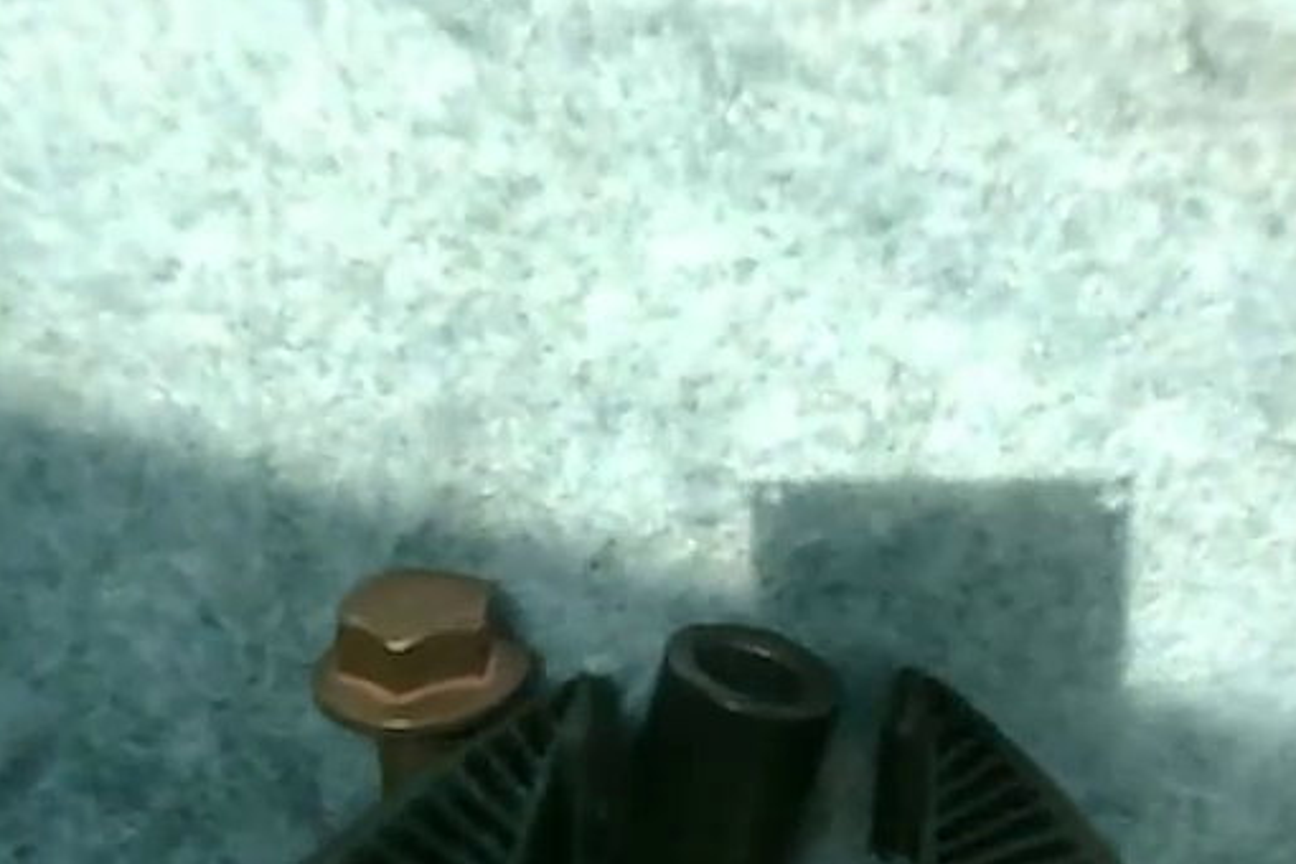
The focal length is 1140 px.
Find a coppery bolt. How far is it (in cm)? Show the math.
Position in the image: (423, 664)
Endpoints: (334, 717), (492, 602)
Span in pixels = √((492 - 334)² + (717 - 602)²) = 195 px
Real span ≈ 1.8 cm
Depth = focal length × real span / span in pixels = 1140 × 1.8 / 195 = 10.5 cm
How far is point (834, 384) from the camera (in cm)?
11.2
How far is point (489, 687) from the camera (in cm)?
11.0
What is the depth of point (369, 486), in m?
0.12
